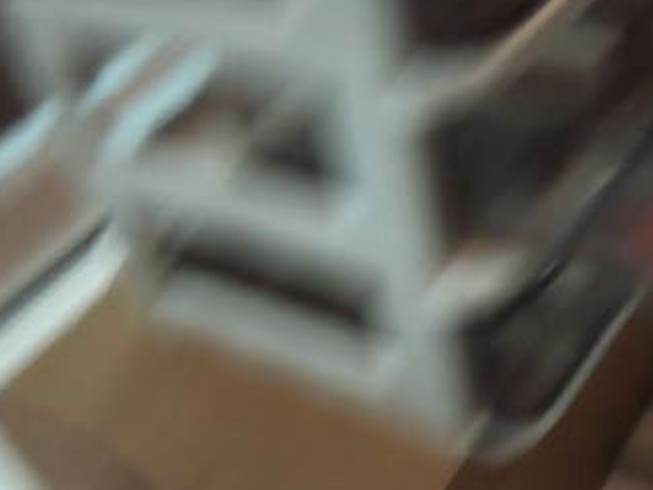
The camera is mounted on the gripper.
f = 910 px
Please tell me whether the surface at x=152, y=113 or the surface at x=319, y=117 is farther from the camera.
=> The surface at x=152, y=113.
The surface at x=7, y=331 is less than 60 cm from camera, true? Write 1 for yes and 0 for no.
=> 1
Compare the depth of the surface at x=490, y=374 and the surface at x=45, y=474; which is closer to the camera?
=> The surface at x=490, y=374.
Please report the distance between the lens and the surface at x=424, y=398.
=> 24.6 cm.
